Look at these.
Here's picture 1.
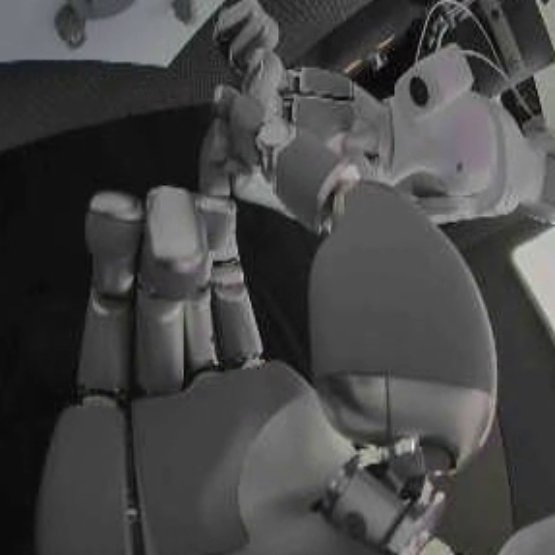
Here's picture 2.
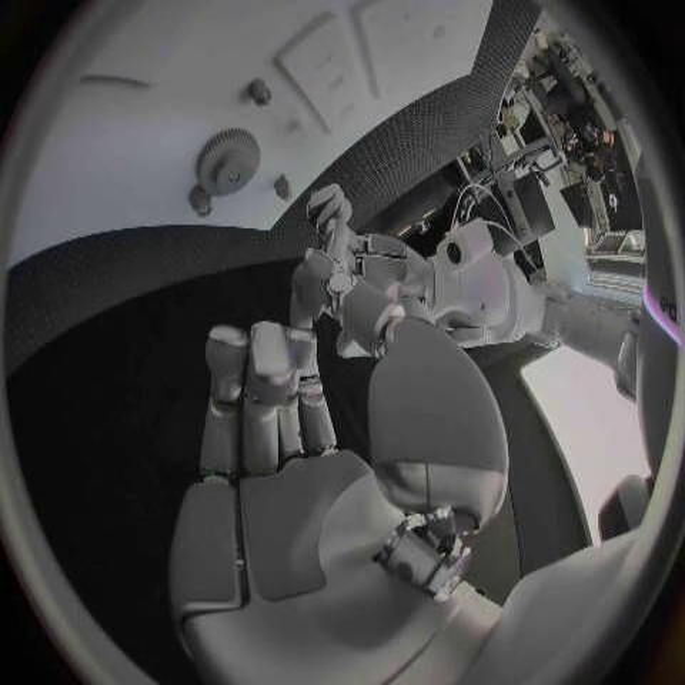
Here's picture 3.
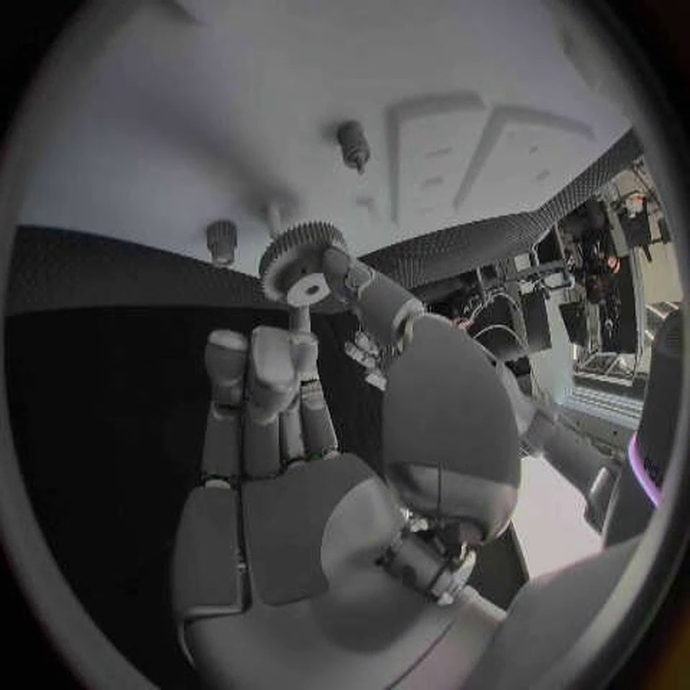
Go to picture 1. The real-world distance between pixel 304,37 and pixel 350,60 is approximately 93.9cm.
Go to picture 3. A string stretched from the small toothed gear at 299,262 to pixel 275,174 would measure 4.5cm.
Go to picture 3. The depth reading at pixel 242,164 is 7.4cm.
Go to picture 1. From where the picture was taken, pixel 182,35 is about 22.1cm away.
